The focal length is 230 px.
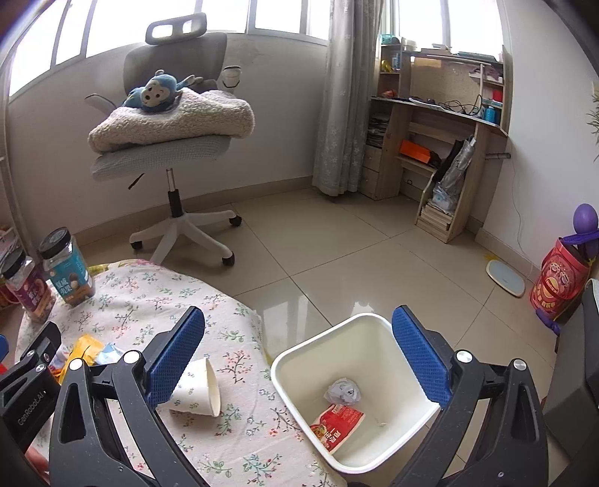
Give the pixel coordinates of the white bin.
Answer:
[359,390]

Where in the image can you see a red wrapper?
(337, 430)

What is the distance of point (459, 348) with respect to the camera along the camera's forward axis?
575 millimetres

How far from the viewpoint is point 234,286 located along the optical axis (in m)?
0.802

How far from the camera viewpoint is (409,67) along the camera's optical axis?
120.8cm

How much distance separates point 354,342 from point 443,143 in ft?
4.727

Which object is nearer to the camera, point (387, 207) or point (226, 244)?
point (226, 244)

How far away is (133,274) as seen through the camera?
435 mm

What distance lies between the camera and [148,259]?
2.925 feet

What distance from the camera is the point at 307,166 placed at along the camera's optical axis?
5.118ft

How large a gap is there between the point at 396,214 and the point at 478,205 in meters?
0.577

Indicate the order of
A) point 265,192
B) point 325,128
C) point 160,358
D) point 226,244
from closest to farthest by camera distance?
point 160,358 → point 226,244 → point 325,128 → point 265,192

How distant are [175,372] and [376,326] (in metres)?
0.377

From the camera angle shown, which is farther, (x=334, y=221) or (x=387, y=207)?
(x=387, y=207)

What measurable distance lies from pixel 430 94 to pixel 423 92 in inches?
2.29

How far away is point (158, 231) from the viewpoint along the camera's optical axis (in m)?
0.885

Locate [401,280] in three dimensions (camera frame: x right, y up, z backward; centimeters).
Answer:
(41.2, -14.4, -86.3)

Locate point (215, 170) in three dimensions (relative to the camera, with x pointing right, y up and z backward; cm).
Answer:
(-49.9, 44.0, -124.7)

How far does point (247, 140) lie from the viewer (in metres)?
1.255
